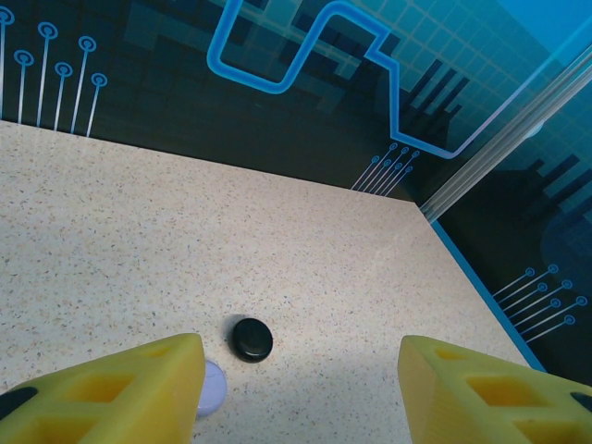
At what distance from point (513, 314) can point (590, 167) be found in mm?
328

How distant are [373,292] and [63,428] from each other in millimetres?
548

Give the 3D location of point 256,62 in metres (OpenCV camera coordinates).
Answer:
(-0.054, -0.217, 0.490)

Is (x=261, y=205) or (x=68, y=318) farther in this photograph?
(x=261, y=205)

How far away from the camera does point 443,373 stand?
69mm

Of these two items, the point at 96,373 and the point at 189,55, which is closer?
the point at 96,373

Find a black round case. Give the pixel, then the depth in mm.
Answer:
(251, 339), 381 mm

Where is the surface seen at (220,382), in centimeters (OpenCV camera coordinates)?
(-7.0, 15.0, 33.5)

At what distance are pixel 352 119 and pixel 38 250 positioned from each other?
494 millimetres

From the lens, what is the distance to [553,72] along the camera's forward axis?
710mm

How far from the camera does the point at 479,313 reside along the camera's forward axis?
707mm

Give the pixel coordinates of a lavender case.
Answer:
(209,389)

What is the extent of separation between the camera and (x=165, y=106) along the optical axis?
1.614 feet

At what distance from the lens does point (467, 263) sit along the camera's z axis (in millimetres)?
854

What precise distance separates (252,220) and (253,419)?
10.86 inches

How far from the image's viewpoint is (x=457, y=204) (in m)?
0.893

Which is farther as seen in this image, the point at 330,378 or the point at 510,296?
the point at 510,296

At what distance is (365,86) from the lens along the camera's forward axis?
0.584 meters

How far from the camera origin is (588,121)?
0.691 metres
